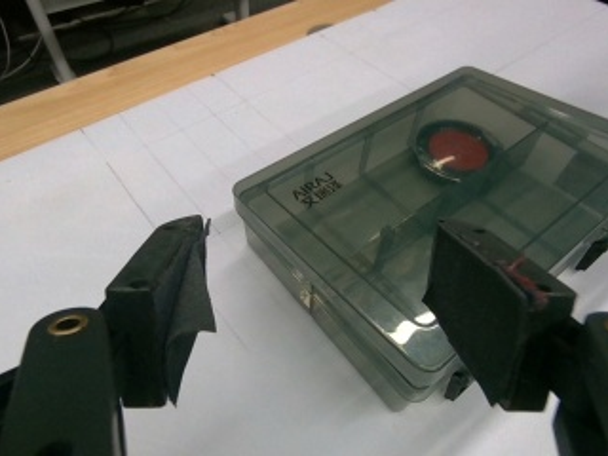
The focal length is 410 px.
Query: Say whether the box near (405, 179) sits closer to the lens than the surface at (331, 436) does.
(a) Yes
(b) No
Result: b
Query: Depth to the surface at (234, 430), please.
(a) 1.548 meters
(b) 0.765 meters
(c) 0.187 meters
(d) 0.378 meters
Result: c
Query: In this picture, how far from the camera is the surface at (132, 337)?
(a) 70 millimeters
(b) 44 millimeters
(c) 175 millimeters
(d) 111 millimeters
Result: a
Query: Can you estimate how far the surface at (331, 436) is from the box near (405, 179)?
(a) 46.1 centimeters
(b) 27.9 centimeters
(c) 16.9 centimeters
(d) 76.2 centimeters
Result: c
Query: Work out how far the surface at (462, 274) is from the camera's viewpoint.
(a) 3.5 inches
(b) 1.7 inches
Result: a
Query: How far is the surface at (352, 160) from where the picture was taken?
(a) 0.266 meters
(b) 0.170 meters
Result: a
